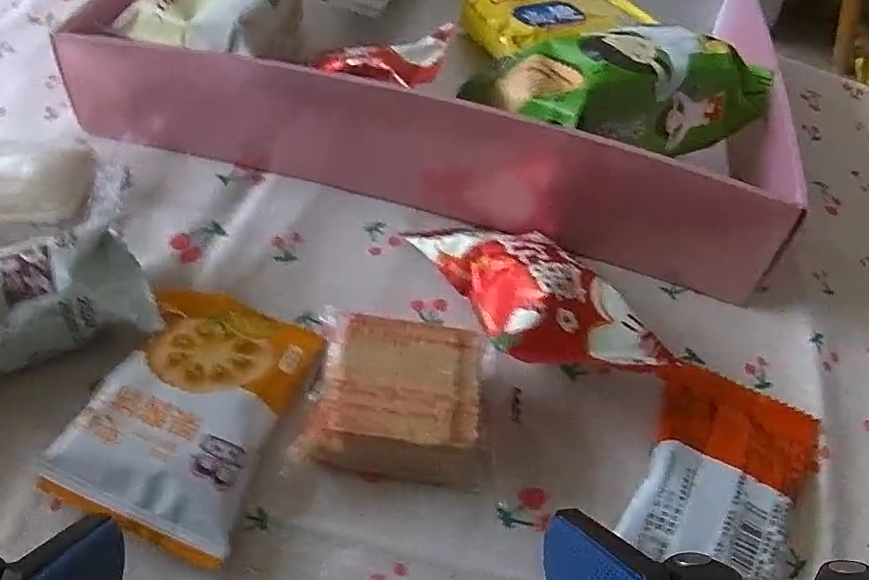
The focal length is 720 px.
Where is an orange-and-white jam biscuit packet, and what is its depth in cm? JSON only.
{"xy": [160, 450], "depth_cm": 16.8}
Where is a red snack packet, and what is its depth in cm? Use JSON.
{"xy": [537, 303], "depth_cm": 17.0}
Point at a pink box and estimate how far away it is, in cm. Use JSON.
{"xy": [671, 220], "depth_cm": 19.4}
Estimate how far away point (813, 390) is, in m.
0.187
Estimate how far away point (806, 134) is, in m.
0.263
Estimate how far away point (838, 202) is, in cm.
23.8
